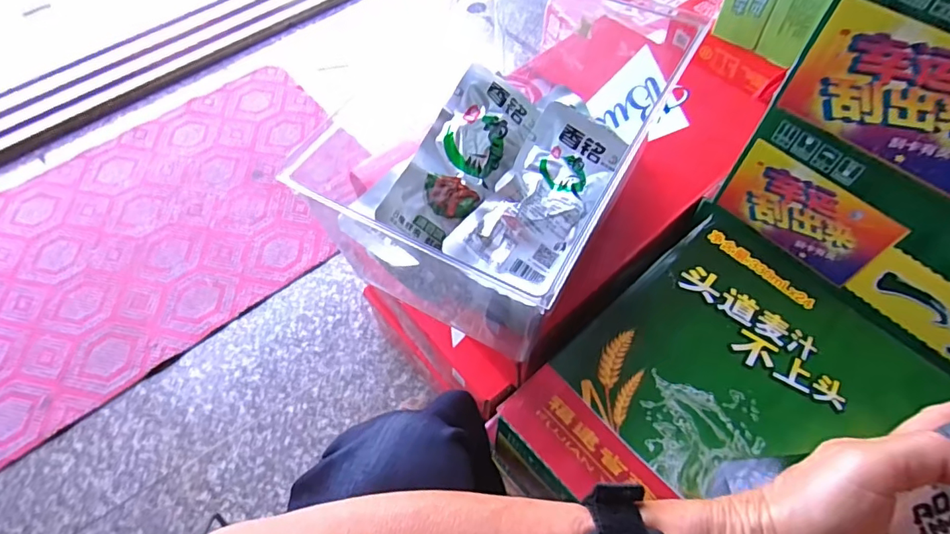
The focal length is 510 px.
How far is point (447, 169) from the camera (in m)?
0.386
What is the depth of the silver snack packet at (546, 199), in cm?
39.5
